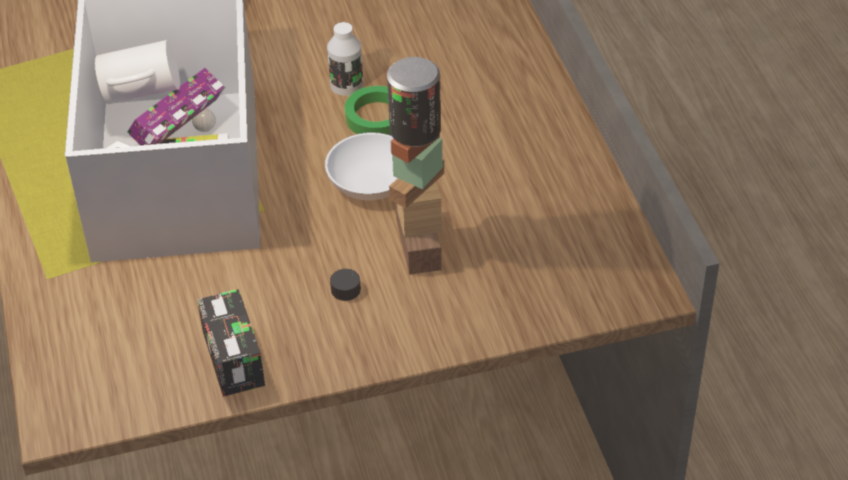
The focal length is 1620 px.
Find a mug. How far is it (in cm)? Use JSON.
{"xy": [137, 72], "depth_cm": 253.6}
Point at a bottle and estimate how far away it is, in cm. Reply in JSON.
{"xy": [345, 61], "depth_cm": 268.8}
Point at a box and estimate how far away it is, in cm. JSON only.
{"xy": [231, 342], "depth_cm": 225.8}
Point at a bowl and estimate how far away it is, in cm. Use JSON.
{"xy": [362, 166], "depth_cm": 260.8}
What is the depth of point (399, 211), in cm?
244.0
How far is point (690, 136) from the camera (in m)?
3.699
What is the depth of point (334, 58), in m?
2.689
